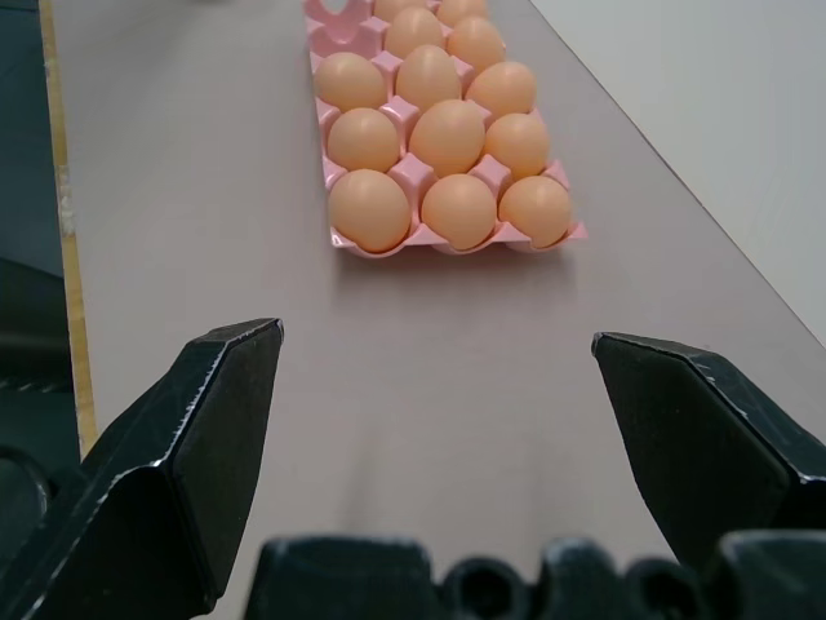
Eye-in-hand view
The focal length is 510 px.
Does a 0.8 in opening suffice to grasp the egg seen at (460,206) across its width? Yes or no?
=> no
